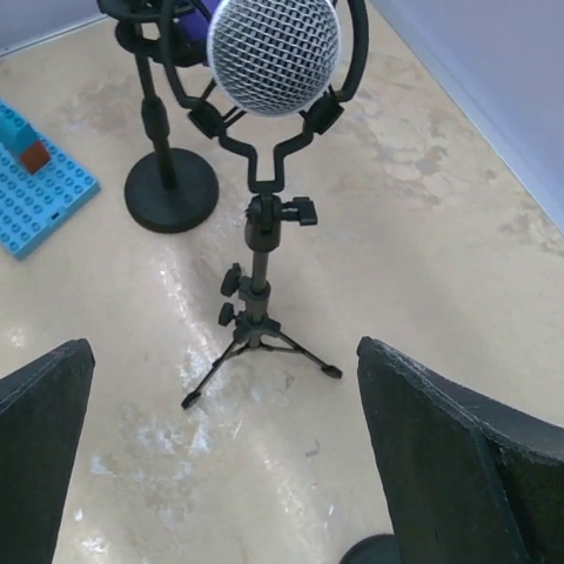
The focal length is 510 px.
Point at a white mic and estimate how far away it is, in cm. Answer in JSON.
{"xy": [275, 38], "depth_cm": 19.3}
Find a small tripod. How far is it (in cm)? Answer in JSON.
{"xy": [268, 210], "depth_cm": 26.9}
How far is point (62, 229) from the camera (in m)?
0.590
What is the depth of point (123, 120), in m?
0.645
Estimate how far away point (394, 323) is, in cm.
53.9
